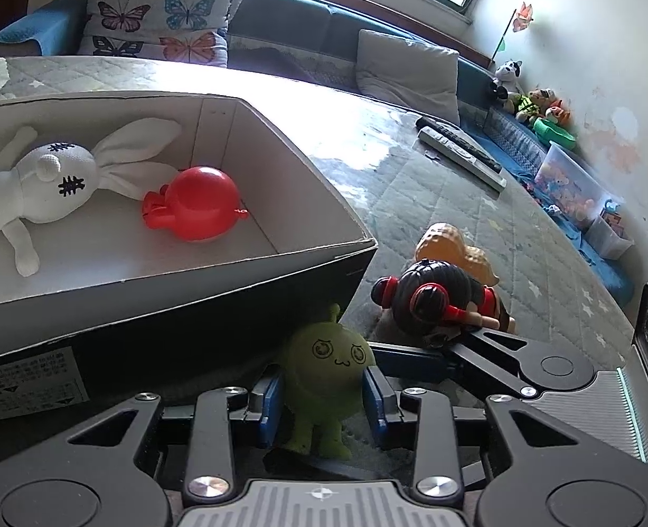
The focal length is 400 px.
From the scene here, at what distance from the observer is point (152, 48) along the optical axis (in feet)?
4.005

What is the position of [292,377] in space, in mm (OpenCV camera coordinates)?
(-13, 48, 160)

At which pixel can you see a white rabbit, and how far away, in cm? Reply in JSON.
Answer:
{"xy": [36, 183], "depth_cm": 18.1}

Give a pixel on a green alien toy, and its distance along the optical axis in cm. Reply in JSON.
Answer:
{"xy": [327, 373], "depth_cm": 15.9}

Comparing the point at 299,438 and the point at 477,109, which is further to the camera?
the point at 477,109

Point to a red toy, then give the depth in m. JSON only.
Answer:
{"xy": [199, 210], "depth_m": 0.222}

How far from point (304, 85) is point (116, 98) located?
15.74 inches

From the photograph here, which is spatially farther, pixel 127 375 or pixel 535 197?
pixel 535 197

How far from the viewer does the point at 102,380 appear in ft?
0.439

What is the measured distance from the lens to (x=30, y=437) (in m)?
0.128

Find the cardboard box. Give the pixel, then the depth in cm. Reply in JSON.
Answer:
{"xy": [321, 252], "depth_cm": 17.6}

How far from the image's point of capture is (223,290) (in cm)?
14.1

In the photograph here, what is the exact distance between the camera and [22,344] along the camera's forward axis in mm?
95

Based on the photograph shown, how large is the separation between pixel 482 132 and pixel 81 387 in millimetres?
2432

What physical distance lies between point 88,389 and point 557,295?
0.449 m

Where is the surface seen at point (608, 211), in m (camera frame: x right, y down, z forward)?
(1.353, -0.262, 1.507)

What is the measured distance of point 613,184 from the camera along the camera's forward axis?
64.61 inches

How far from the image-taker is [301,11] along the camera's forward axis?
5.232ft

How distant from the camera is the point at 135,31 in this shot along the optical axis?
1175mm

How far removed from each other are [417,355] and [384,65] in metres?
1.920

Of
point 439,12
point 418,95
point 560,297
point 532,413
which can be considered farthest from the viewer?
point 439,12
